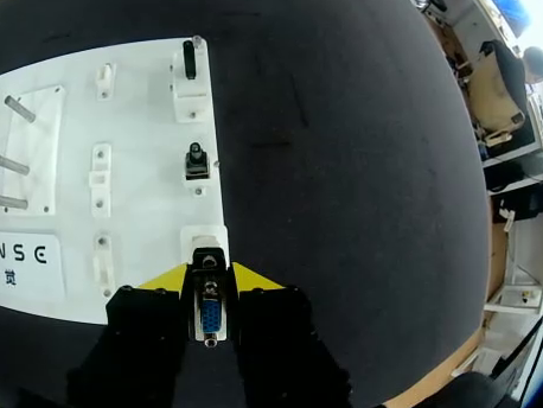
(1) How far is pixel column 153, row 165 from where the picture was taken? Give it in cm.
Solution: 17.5 cm
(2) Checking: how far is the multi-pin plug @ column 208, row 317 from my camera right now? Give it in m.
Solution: 0.102 m
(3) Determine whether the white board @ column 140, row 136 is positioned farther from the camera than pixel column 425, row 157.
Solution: No
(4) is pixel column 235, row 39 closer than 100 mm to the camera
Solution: No
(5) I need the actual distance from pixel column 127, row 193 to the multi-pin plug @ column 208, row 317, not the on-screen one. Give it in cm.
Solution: 11.9 cm
